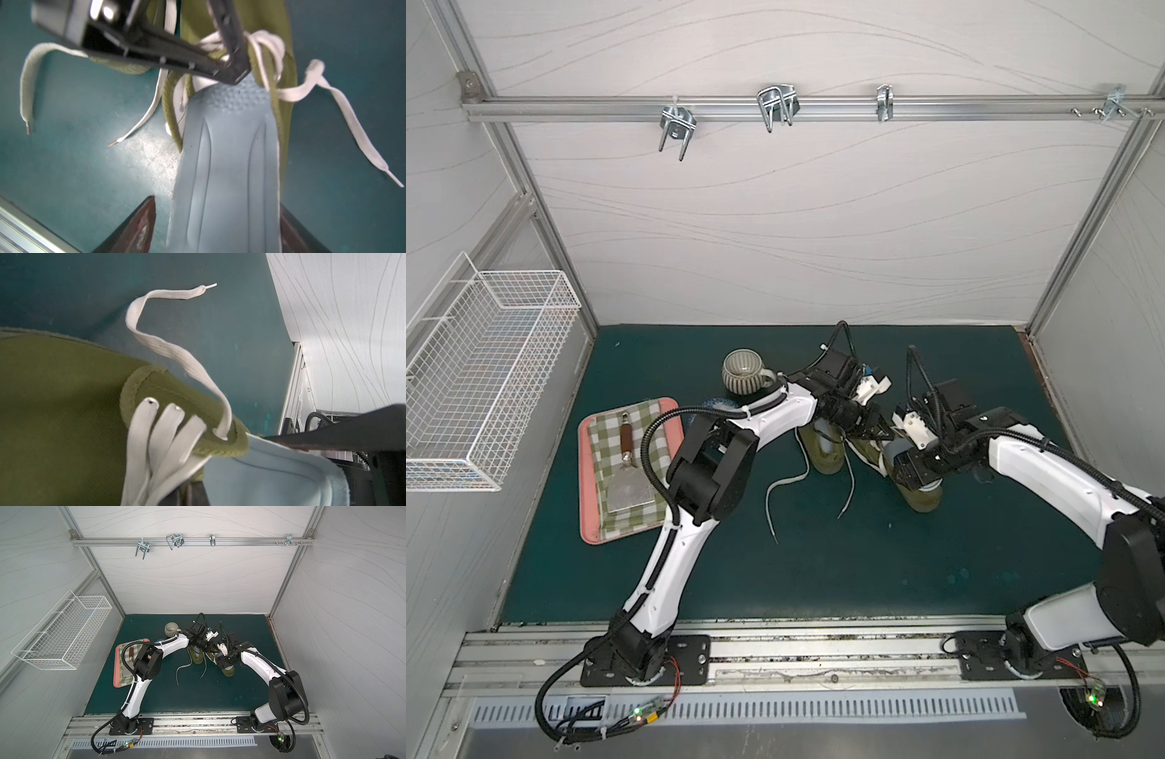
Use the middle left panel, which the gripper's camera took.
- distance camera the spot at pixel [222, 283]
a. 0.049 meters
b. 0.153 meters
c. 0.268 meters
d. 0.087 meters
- c. 0.268 meters
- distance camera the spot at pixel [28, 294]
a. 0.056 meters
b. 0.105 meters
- b. 0.105 meters
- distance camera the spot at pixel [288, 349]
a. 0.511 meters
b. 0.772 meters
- a. 0.511 meters
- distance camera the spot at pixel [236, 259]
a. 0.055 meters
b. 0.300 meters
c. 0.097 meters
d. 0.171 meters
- b. 0.300 meters
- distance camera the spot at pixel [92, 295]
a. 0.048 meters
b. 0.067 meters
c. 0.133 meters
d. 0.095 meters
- c. 0.133 meters
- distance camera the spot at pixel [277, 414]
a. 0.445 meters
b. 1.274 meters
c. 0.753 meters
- a. 0.445 meters
